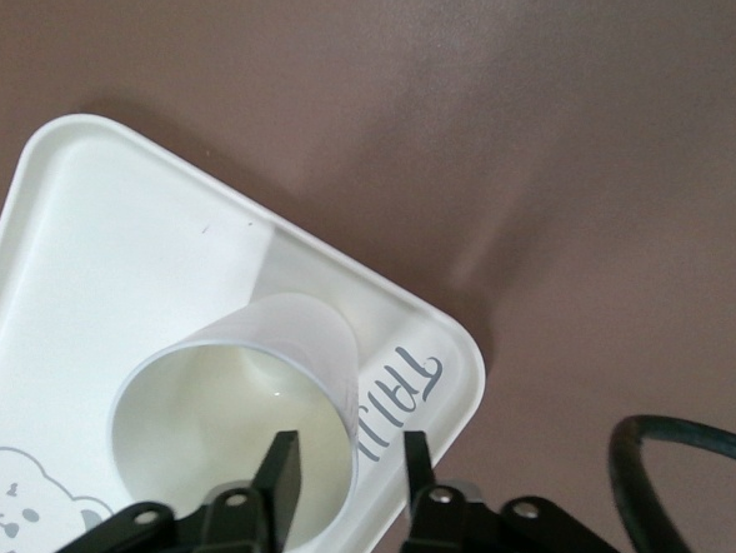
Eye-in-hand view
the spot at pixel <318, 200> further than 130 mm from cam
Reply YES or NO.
YES
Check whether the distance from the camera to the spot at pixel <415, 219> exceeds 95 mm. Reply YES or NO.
YES
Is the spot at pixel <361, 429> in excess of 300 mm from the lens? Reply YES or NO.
NO
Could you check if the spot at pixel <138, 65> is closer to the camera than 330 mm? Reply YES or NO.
YES
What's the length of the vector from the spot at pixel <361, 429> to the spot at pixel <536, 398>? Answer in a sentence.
I get 83 mm.
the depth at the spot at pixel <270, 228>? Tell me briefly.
Somewhere near 210 mm.
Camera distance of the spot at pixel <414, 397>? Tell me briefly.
Close to 223 mm.
